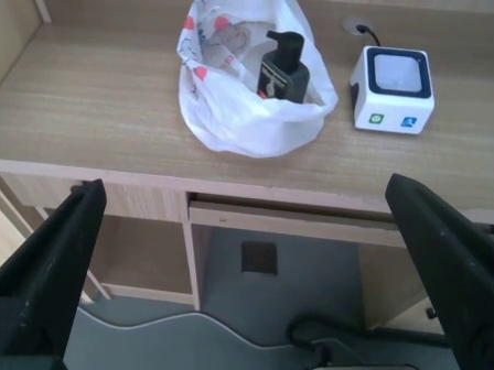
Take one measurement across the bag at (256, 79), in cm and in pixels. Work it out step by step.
Actual span ≈ 21.3 cm
Edges: (180, 79), (330, 79)
Span in pixels = 330 - 180 = 150 px
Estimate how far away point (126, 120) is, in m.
0.53
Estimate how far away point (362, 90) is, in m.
0.52
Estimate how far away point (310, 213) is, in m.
0.57
